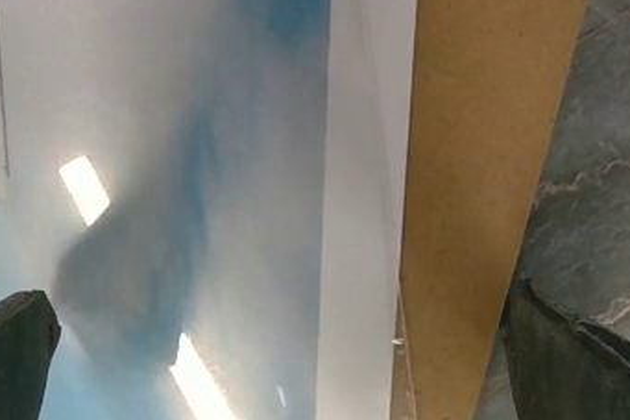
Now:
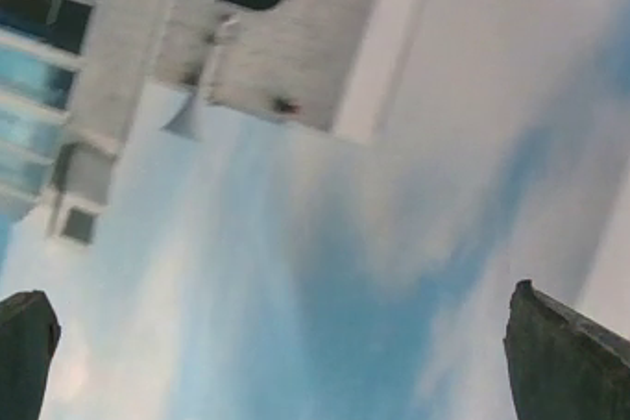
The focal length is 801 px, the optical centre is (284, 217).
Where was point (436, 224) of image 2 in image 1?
[121, 268]
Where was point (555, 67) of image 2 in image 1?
[189, 30]
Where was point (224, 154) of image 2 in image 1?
out of view
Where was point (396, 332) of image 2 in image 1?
[123, 405]
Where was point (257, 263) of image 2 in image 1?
out of view
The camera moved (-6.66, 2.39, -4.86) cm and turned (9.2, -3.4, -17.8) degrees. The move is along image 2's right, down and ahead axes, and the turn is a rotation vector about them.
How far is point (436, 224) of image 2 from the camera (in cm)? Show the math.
Same point in image 1: (121, 268)
Lens distortion: small
Corrected for the turn = (121, 268) rotated by (-9.2, 3.4, 17.8) degrees = (139, 350)
Disparity in x = 139 - 436 = -297 px
Pixels from centre = 139 - 284 = -145 px
Depth = (focal length * move right - pixels from centre * move ahead) / disparity = (801 * (-6.66) - (-145) * (-4.86)) / (-297) = (-5334.66 - 704.7) / (-297) = -6039.36 / (-297) = 20.3 cm
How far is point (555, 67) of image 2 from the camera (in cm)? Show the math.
Same point in image 1: (189, 30)
Lens distortion: small
Corrected for the turn = (189, 30) rotated by (-9.2, 3.4, 17.8) degrees = (278, 148)
Disparity in x = 278 - 555 = -277 px
Pixels from centre = 278 - 284 = -6 px
Depth = (focal length * move right - pixels from centre * move ahead) / disparity = (801 * (-6.66) - (-6) * (-4.86)) / (-277) = (-5334.66 - 29.16) / (-277) = -5363.82 / (-277) = 19.4 cm
